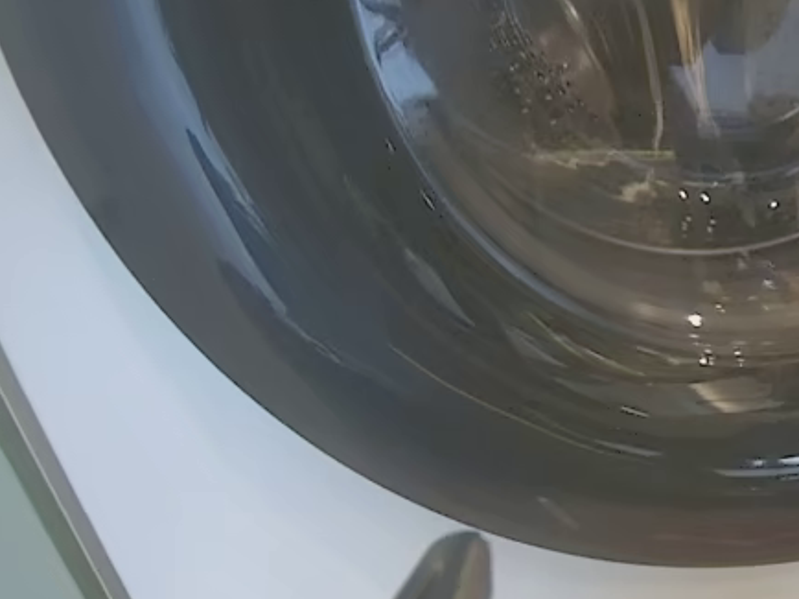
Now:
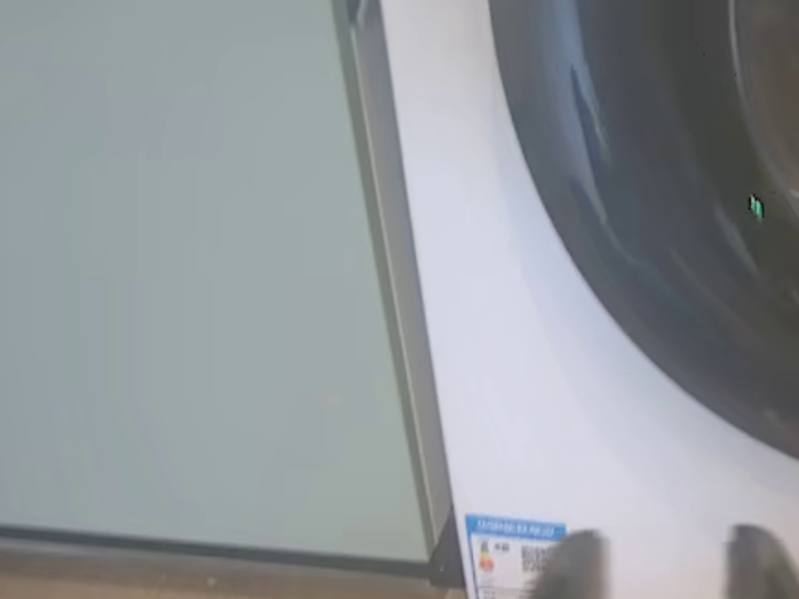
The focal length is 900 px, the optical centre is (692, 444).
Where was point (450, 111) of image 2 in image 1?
[16, 194]
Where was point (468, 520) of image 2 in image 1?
out of view
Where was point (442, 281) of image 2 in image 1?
[70, 407]
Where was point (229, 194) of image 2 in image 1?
out of view
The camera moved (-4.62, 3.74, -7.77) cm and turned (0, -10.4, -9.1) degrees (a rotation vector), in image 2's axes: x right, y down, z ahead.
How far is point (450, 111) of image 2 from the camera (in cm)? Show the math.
Same point in image 1: (16, 194)
Lens distortion: too large to triangulate
Depth by eye ≈ 41.9 cm
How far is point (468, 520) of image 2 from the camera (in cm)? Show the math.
Same point in image 1: out of view, so can't triangulate
Depth by eye ≈ 59.9 cm
